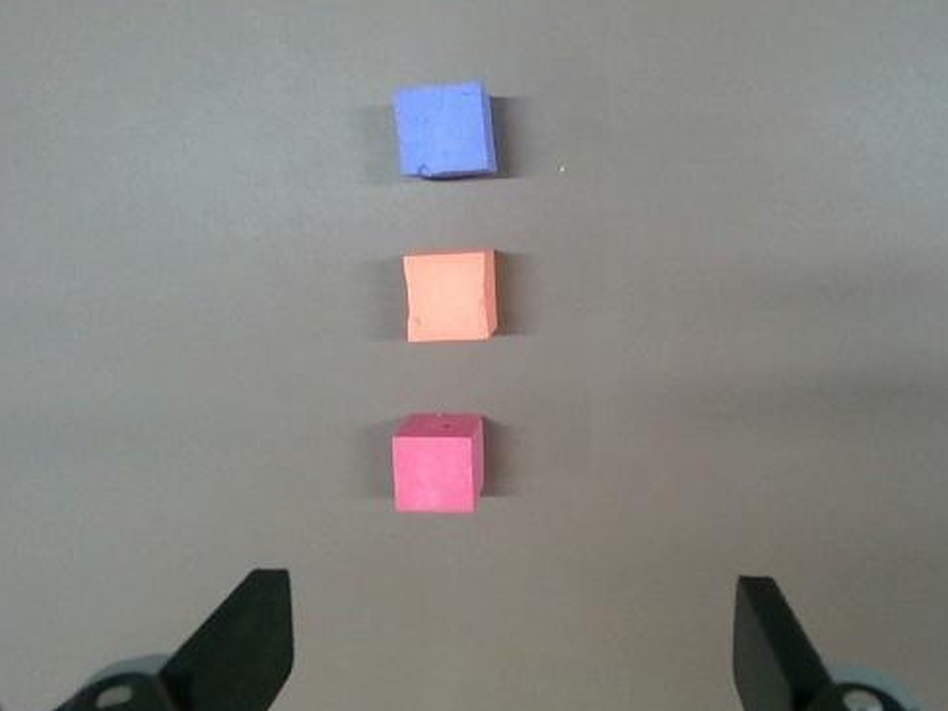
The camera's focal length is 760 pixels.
Q1. If I wanted my jaws lined up with the red-pink block, how far would I slide sideways?
A1. From here, 8.3 cm to the left.

Q2. The red-pink block: how far in front of the fingers, along the direction the hand points?
A2. 38.9 cm in the pointing direction.

